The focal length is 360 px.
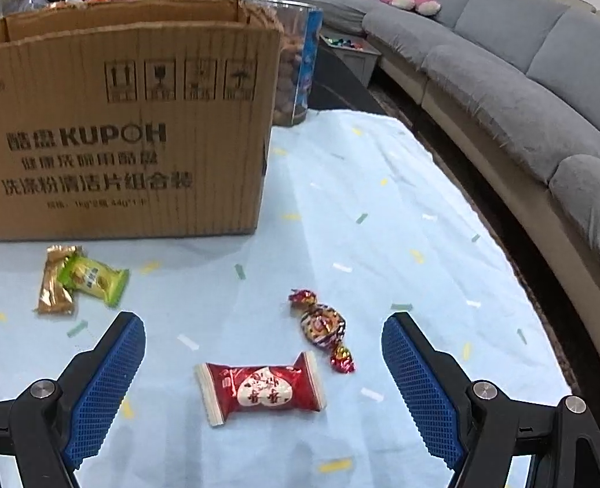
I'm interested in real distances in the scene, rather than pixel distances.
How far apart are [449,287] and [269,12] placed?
0.233 metres

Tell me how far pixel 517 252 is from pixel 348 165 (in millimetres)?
861

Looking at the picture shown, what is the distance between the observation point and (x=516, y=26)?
1.272 m

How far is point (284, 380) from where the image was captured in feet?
0.563

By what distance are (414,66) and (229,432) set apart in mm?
1396

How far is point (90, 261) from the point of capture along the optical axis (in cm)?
20.0

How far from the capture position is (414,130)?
4.499ft

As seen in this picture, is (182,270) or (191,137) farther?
(182,270)

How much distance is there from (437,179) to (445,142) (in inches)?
42.04

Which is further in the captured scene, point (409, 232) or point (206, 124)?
point (409, 232)

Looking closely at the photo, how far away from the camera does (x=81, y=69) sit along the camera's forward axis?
0.463 feet

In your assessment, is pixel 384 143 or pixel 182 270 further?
pixel 384 143

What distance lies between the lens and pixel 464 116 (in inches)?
39.46

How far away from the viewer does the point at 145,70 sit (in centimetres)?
15.4

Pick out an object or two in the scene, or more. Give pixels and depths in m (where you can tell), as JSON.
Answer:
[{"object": "clear jar", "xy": [296, 59]}, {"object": "red wrapped candy", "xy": [263, 388], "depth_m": 0.166}, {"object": "dark foil-twist candy", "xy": [320, 327], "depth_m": 0.204}, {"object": "grey sofa", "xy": [577, 95]}]

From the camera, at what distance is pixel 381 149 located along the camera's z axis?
0.386 metres

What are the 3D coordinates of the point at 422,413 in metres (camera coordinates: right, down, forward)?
(0.034, 0.046, 0.085)

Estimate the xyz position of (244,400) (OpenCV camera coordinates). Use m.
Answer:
(-0.026, 0.077, 0.162)
